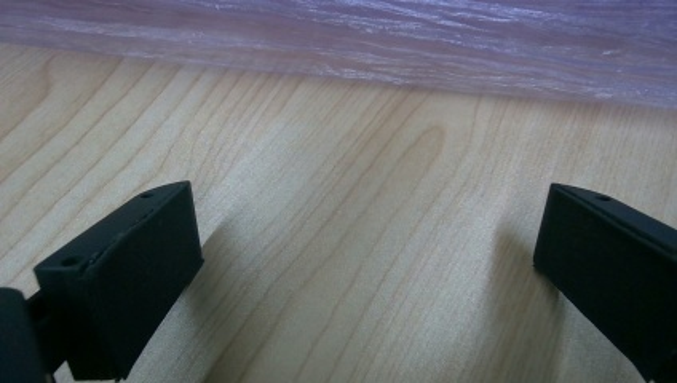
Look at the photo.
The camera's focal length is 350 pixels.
Q1. How do pixel (610, 152) and pixel (371, 316) compare, which is closer to the camera? Tell me briefly.
A1. Pixel (371, 316) sits closer.

Q2. the depth at pixel (11, 169) in mm? Tell me briefly.
A2. Around 109 mm.

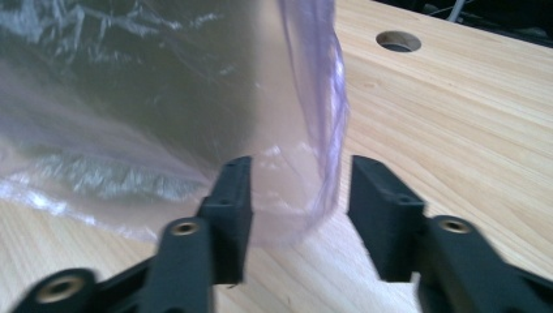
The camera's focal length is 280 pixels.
Q3. How do pixel (534, 38) and pixel (421, 71) compare, which is closer to the camera? Tell me briefly.
A3. Pixel (421, 71) sits closer.

Q4. the depth at pixel (376, 295) in mm? Tell me briefly.
A4. Around 151 mm.

